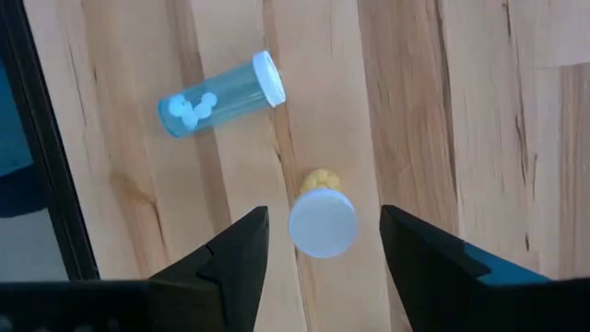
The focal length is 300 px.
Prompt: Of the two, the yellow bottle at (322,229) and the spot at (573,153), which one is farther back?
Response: spot at (573,153)

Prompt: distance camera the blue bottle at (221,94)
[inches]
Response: 6.2

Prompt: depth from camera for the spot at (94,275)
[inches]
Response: 7.6

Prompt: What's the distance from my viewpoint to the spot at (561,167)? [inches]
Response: 6.3

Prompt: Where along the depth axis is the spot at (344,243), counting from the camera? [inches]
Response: 4.5

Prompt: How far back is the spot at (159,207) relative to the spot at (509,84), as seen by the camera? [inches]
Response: 1.0

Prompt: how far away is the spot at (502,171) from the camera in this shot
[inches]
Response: 6.4

